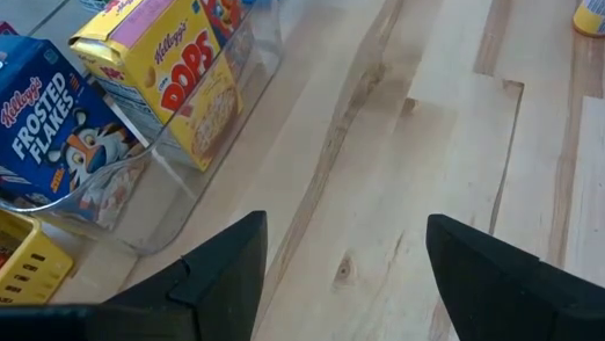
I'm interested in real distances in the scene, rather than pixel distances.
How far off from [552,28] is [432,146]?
0.173 meters

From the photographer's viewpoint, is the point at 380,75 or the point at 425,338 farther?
the point at 380,75

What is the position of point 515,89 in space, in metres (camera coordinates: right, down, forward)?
(0.175, -0.066, 0.301)

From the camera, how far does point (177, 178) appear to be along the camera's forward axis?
30.2 centimetres

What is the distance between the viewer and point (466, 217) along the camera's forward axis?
0.835 feet

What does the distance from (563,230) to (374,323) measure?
0.139 meters

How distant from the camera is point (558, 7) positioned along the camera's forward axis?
340 millimetres

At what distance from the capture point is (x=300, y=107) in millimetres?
325

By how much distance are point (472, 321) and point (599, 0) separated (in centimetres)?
34.1

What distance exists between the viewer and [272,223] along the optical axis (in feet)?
0.902

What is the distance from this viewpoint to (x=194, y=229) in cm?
28.2

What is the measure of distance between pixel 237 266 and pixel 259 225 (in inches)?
0.78

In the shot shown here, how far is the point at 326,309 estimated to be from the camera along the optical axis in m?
0.239

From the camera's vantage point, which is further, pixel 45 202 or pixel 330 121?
pixel 330 121

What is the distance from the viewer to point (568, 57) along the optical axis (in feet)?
1.013

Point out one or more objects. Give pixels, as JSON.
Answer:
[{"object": "clear bin", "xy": [188, 171]}]

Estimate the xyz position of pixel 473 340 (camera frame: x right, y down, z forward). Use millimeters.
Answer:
(38, 37, 82)

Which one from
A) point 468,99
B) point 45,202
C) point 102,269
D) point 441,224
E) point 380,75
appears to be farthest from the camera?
point 380,75
